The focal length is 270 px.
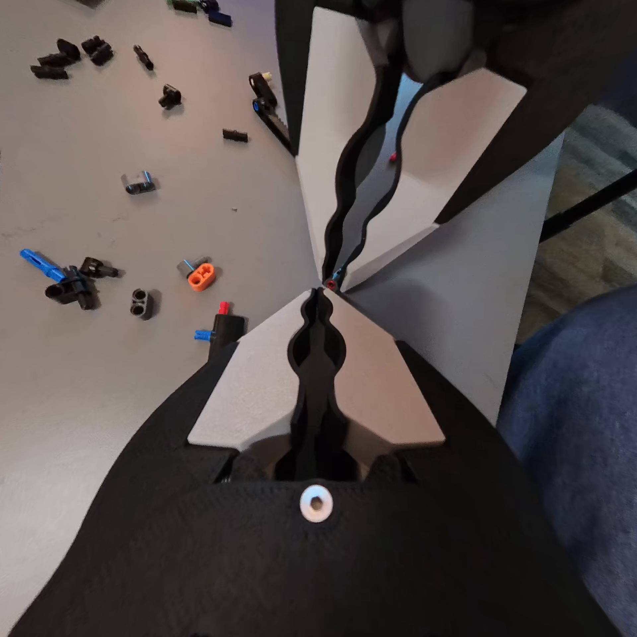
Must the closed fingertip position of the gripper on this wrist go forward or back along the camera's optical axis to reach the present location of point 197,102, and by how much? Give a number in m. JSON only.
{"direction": "forward", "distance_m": 0.032}

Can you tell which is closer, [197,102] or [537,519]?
[537,519]

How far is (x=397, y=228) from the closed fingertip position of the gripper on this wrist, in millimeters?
59

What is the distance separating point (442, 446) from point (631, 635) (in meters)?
0.125

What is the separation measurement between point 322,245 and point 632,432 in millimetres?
171

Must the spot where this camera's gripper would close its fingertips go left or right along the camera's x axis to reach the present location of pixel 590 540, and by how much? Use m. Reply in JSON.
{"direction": "right", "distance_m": 0.119}

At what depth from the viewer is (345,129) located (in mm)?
93

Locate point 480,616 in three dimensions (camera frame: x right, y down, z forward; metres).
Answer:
(0.023, 0.042, 0.038)

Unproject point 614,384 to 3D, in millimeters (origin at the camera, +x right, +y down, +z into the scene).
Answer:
(157, 35, 142)

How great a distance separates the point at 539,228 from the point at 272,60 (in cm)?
25.7

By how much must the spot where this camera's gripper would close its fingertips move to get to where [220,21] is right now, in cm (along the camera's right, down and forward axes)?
(-7.6, -21.2, 5.4)

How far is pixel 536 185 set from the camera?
0.240m

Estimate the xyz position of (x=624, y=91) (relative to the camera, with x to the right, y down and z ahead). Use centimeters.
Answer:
(16.0, -11.9, 14.0)

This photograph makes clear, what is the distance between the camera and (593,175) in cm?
153.8

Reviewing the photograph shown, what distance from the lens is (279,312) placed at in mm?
111

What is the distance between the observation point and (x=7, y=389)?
0.119 metres

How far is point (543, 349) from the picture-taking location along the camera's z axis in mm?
184

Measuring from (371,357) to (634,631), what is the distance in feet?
0.462

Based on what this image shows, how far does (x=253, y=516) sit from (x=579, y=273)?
1812 millimetres

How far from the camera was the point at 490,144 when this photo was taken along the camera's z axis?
78mm

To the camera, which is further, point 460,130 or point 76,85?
point 76,85

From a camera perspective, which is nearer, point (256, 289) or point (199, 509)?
point (199, 509)

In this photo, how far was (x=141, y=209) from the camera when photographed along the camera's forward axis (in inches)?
6.10

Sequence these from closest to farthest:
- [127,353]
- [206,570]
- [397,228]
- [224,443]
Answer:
1. [206,570]
2. [224,443]
3. [397,228]
4. [127,353]

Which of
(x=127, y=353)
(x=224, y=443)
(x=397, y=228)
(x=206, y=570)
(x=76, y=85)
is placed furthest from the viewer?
(x=76, y=85)

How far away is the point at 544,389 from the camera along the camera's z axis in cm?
16.4

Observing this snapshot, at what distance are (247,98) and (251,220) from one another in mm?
102
